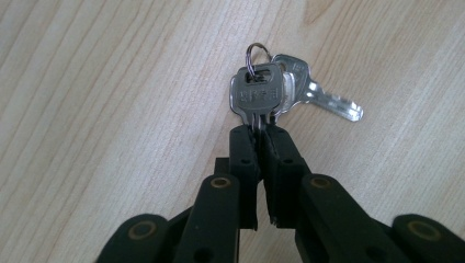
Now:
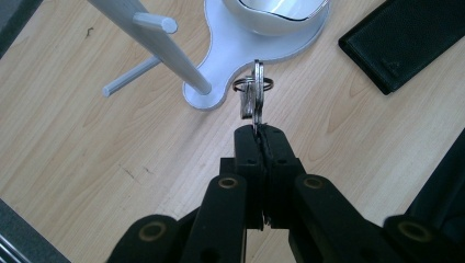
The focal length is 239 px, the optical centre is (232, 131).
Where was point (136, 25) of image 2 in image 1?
out of view
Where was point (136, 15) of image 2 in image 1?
out of view
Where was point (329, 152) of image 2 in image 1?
[312, 74]
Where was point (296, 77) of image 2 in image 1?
out of view
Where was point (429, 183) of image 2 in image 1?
out of view
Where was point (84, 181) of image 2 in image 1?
out of view
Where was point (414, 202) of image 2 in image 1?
out of view
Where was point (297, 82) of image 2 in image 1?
out of view
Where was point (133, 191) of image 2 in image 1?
out of view
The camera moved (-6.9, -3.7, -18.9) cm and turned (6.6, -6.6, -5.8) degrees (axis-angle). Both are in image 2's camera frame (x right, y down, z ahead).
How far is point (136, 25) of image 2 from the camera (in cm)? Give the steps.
Match in image 1: out of view, so can't triangulate
Estimated depth ≈ 14.2 cm
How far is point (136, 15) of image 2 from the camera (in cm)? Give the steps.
Match in image 1: out of view, so can't triangulate
Estimated depth ≈ 13.7 cm
